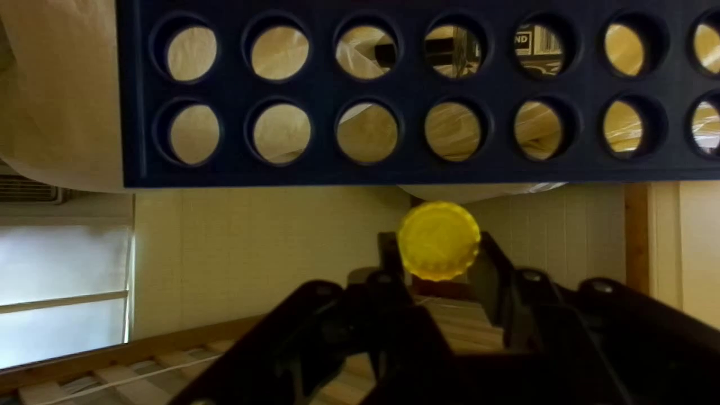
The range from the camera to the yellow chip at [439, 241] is 16.0 cm.
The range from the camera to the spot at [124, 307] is 116.0 cm.
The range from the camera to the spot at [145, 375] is 101.3 cm.
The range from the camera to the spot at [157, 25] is 15.4 cm.
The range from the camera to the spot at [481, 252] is 15.2 cm.
